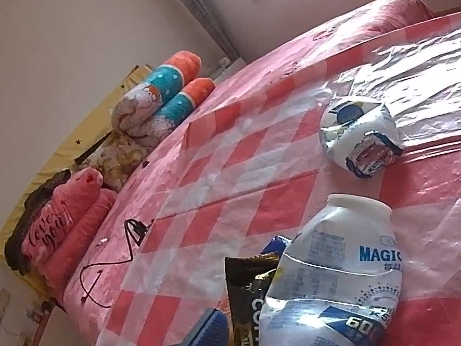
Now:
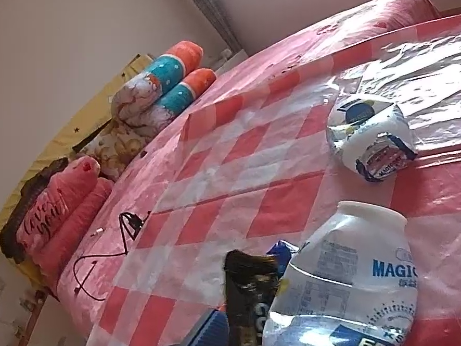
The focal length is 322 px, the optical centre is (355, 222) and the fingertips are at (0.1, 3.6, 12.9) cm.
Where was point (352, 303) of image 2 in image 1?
[341, 286]
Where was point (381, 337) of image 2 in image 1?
[368, 316]
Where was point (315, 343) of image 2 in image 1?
[306, 322]
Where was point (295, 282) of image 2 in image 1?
[289, 270]
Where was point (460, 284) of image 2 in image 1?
[442, 266]
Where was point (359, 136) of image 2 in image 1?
[348, 135]
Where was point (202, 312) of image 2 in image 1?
[203, 312]
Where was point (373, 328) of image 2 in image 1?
[361, 308]
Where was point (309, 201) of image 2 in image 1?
[304, 199]
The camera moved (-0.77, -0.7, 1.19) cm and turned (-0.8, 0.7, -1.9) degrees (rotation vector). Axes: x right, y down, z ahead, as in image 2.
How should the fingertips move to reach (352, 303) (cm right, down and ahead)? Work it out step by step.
Same point in image 1: (341, 286)
Lens distortion: small
With the camera's turn undone = (341, 286) rotated by (0.8, -0.7, 1.9) degrees = (335, 281)
Shift in y = 281 - 303 = -22 px
Pixels from centre = 281 - 222 = 59 px
Depth = (focal length · move down - pixels from centre · move ahead) / shift = (322 · (-0.7) - 59 · 1.19) / (-22) = (-225.4 - 70.21) / (-22) = -295.61 / (-22) = 13.4 cm
Right of the camera = (x - centre x) · depth / focal length = (352 - 355) · 13.4 / 322 = -0.1 cm
Down from the camera = (y - centre y) · depth / focal length = (303 - 222) · 13.4 / 322 = 3.4 cm
Offset = (right, down, depth) - fingertips = (-0.1, 3.4, 13.4) - (0.1, 3.6, 12.9) = (-0.2, -0.2, 0.5) cm
Between the fingers? maybe
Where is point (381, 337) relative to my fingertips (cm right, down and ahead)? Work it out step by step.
Same point in image 1: (368, 316)
Lens distortion: too large to triangulate
Depth by eye ≈ 11.6 cm
Right of the camera ≈ 1.0 cm
Down from the camera ≈ 4.4 cm
Offset = (right, down, depth) - fingertips = (1.0, 4.4, 11.6) - (0.1, 3.6, 12.9) = (0.9, 0.8, -1.3) cm
Between the fingers? yes
